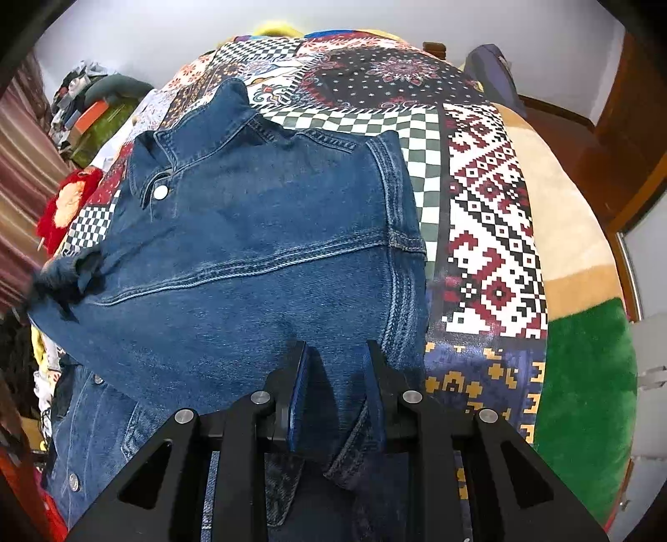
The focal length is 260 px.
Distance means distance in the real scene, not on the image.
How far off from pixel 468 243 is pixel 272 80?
32.7 cm

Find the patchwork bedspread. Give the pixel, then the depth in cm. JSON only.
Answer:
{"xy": [492, 217], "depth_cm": 15.4}

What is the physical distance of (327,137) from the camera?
19.8 centimetres

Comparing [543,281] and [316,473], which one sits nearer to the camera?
[316,473]

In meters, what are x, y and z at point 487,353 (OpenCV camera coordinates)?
(0.085, 0.041, 0.122)

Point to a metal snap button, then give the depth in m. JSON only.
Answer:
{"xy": [160, 192], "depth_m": 0.220}

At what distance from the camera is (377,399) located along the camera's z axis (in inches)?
3.04

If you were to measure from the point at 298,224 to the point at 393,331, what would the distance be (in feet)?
0.29

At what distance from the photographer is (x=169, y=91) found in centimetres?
41.2

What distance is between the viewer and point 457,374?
12.4 centimetres

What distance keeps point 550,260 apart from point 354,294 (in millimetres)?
137

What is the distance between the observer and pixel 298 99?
257mm

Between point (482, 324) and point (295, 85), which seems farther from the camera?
point (295, 85)

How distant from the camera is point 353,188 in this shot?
161mm

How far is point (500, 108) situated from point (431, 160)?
0.16m

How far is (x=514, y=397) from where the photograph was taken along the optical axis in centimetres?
10.5

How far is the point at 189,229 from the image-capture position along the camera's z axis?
0.19 m

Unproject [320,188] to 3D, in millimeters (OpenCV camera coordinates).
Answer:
(-11, -63, 168)

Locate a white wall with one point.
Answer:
(375, 16)

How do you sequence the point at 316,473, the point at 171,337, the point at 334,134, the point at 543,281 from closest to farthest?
1. the point at 316,473
2. the point at 543,281
3. the point at 171,337
4. the point at 334,134
